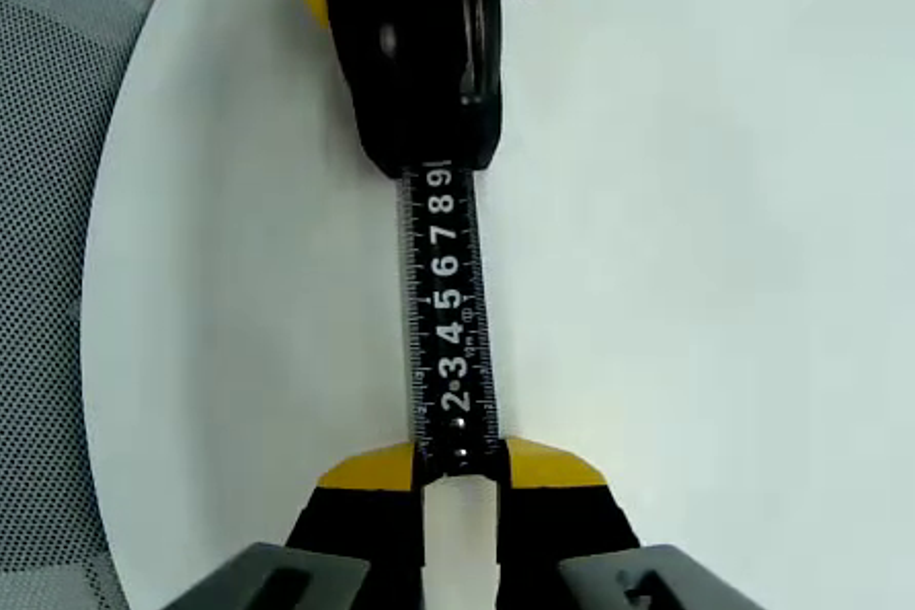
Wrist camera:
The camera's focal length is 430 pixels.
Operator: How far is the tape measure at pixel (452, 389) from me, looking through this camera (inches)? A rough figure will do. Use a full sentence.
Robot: From the lens, the tape measure at pixel (452, 389) is about 5 inches away.
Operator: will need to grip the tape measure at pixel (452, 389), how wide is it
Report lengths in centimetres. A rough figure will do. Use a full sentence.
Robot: The tape measure at pixel (452, 389) has a width of 2 centimetres.
